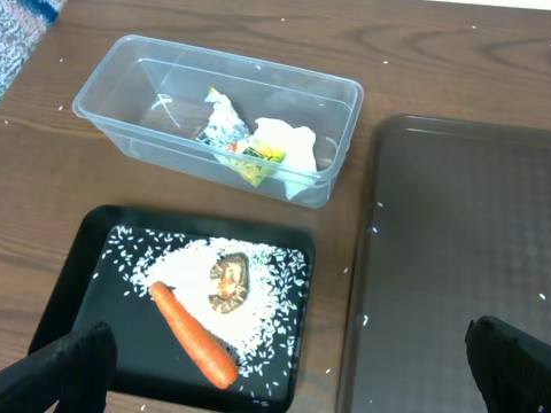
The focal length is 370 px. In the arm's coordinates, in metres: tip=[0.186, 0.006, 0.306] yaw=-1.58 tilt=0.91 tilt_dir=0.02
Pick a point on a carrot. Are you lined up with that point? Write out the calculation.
Carrot: pixel (209, 355)
Going straight down, the gripper lands at: (302, 373)
Gap right in the picture ≈ -0.090 m
Gap up in the picture ≈ 0.015 m
Picture right, in the arm's axes = (cos(yaw), sin(yaw)) = (cos(-1.58), sin(-1.58)) = (-0.009, -1.000)
Picture up, in the arm's axes = (-sin(yaw), cos(yaw)) = (1.000, -0.009)
Move = gap right × picture right + gap up × picture up = -0.090 × (-0.009, -1.000) + 0.015 × (1.000, -0.009) = (0.016, 0.090) m
Goal = tip + move = (0.186, 0.006) + (0.016, 0.090) = (0.202, 0.096) m
Distance to move = √(0.016² + 0.090²) = 0.091 m
Lined up (within 0.02 m)? 0.091 ≥ 0.02, so no
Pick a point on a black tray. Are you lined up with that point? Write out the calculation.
Black tray: pixel (157, 373)
Going straight down, the gripper lands at: (302, 373)
Gap right in the picture ≈ -0.149 m
Gap up in the picture ≈ -0.001 m
Picture right, in the arm's axes = (cos(yaw), sin(yaw)) = (cos(-1.58), sin(-1.58)) = (-0.009, -1.000)
Picture up, in the arm's axes = (-sin(yaw), cos(yaw)) = (1.000, -0.009)
Move = gap right × picture right + gap up × picture up = -0.149 × (-0.009, -1.000) + (-0.001) × (1.000, -0.009) = (0.000, 0.149) m
Goal = tip + move = (0.186, 0.006) + (0.000, 0.149) = (0.186, 0.155) m
Distance to move = √(0.000² + 0.149²) = 0.149 m
Lined up (within 0.02 m)? 0.149 ≥ 0.02, so no
